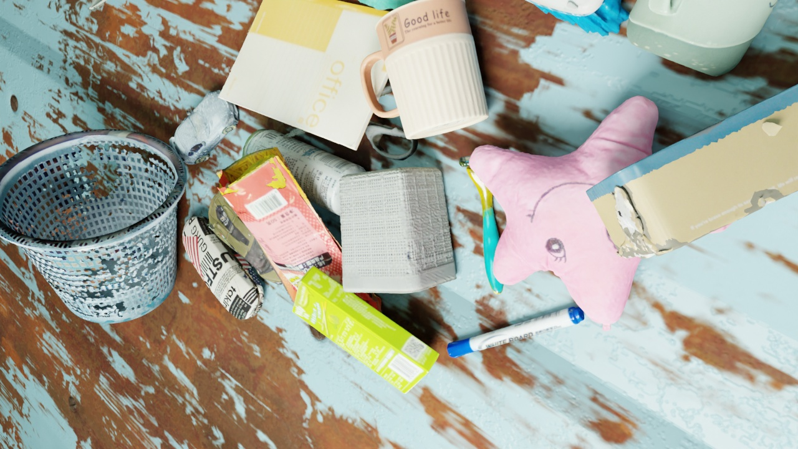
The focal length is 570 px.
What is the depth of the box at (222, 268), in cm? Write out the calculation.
Endpoints: (183, 225), (260, 309)
Real span ≈ 15.0 cm
Span in pixels = √((260 − 183)² + (309 − 225)²) = 114 px
Depth = focal length × real span ÷ span in pixels = 570 × 15.0 ÷ 114 = 75.0 cm
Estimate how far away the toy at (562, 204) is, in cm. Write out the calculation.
Endpoints: (610, 113), (608, 328)
Real span ≈ 17.3 cm
Span in pixels = √((610 − 608)² + (328 − 113)²) = 215 px
Depth = focal length × real span ÷ span in pixels = 570 × 17.3 ÷ 215 = 45.9 cm
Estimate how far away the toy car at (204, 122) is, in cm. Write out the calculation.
Endpoints: (235, 105), (184, 162)
Real span ≈ 10.0 cm
Span in pixels = √((235 − 184)² + (162 − 105)²) = 76 px
Depth = focal length × real span ÷ span in pixels = 570 × 10.0 ÷ 76 = 75.0 cm
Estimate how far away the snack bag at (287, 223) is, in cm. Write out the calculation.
Endpoints: (253, 154), (338, 282)
Real span ≈ 16.8 cm
Span in pixels = √((338 − 253)² + (282 − 154)²) = 154 px
Depth = focal length × real span ÷ span in pixels = 570 × 16.8 ÷ 154 = 62.2 cm
